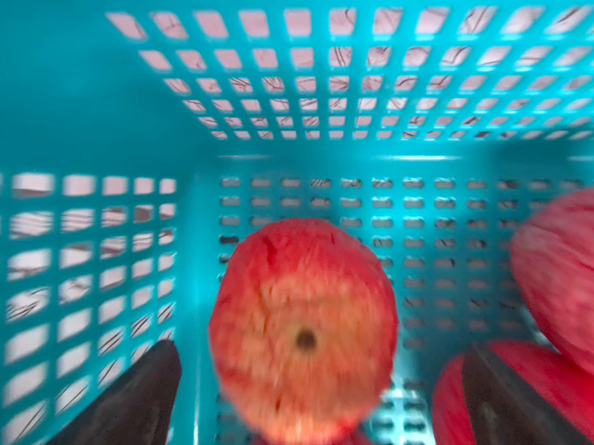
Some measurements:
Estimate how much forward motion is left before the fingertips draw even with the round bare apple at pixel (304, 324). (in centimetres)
0.6
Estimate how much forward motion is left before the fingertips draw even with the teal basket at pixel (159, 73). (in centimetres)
4.3
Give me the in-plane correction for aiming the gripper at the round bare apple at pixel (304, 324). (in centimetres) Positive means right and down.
(-0.6, -0.7)
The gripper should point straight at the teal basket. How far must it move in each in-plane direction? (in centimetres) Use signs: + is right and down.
(-5.1, -6.9)
